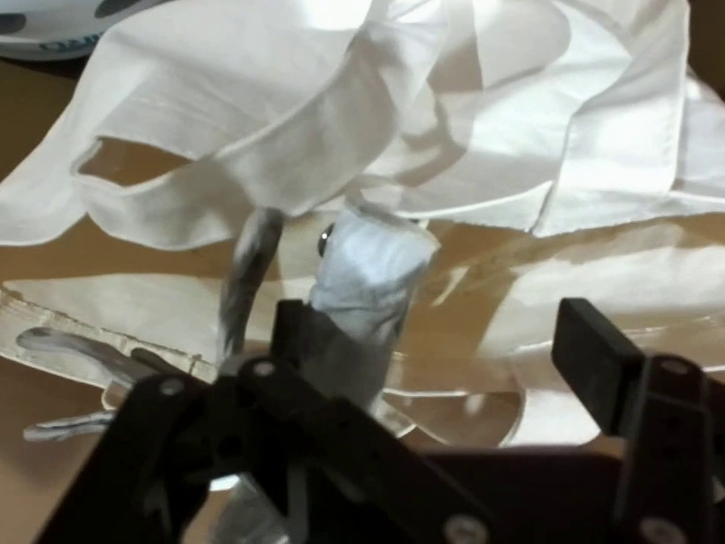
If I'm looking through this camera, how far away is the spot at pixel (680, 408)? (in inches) The depth is 4.0 inches.
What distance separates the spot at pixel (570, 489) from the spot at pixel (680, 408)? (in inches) About 1.1 inches apart.
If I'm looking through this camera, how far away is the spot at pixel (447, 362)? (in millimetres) Depth: 233 millimetres.
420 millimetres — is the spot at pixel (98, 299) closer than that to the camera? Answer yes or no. Yes
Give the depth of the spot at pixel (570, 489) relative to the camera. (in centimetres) About 8.9 centimetres.
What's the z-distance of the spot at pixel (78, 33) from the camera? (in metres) Looks like 0.329 metres.
